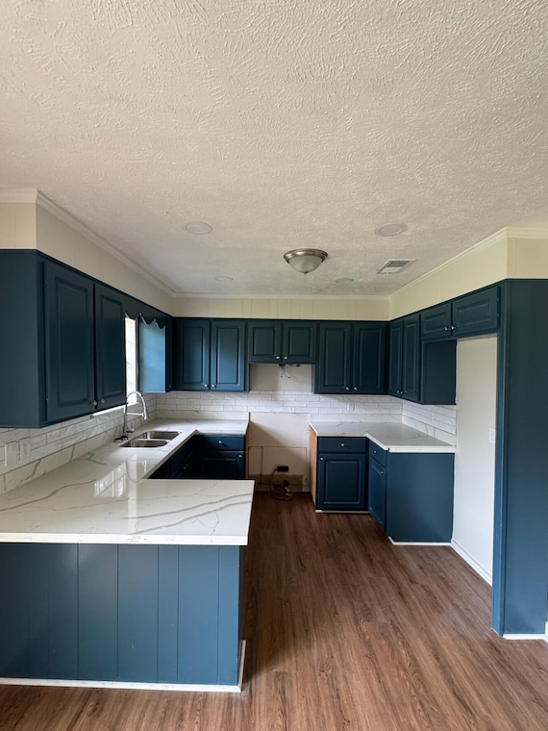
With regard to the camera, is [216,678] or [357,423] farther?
[357,423]

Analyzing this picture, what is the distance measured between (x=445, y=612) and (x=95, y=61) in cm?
319

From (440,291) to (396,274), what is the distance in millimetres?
430

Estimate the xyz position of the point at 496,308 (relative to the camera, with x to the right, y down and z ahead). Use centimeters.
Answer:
(133, -33, 213)

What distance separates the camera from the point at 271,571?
2640 millimetres

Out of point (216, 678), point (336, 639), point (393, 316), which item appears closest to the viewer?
point (216, 678)

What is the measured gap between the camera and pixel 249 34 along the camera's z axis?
34.4 inches

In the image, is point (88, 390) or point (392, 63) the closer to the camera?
point (392, 63)

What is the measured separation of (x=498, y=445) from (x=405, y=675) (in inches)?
53.1

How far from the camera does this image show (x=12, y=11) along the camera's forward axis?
810 mm

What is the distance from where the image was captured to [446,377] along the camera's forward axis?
10.5 feet

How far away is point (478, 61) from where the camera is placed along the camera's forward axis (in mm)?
947

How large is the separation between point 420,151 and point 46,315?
5.94 feet

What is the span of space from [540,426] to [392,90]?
1.97 metres

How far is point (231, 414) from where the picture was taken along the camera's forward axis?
4.43 meters

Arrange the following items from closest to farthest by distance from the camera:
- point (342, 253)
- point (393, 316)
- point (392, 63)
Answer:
point (392, 63) → point (342, 253) → point (393, 316)

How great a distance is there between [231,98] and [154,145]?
39 cm

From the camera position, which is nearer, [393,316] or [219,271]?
[219,271]

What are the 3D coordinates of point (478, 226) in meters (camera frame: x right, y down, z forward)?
(1.16, -0.78, 2.05)

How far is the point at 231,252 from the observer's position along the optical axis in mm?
2544

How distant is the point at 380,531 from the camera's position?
3.38 m

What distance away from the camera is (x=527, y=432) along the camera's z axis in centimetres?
206

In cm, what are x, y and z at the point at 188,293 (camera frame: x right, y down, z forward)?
(-99, -82, 407)
